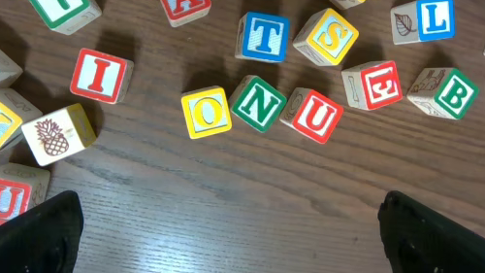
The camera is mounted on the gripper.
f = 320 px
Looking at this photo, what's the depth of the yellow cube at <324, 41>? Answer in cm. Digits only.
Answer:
22.0
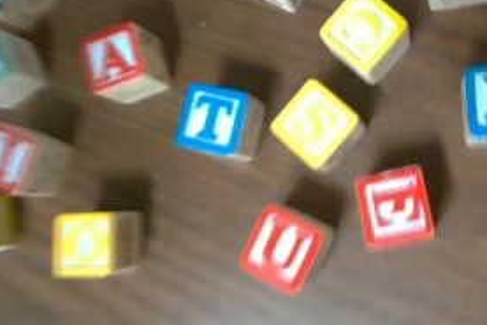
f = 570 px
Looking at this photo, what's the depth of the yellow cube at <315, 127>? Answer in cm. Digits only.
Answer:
25.5
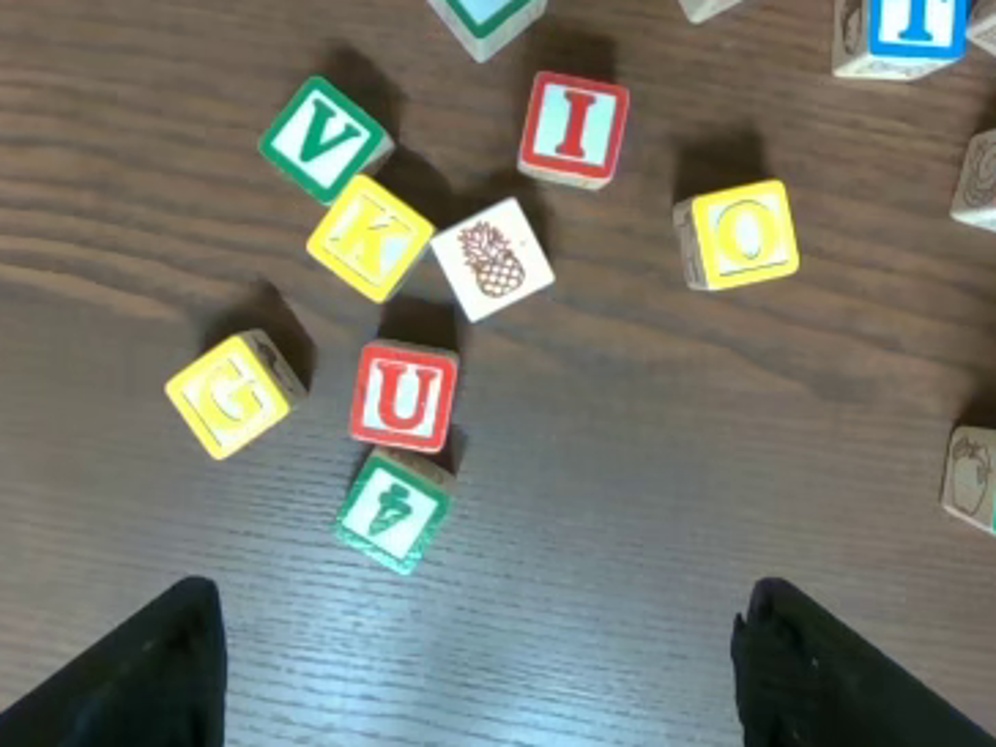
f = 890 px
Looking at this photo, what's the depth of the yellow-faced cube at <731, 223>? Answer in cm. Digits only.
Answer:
27.7
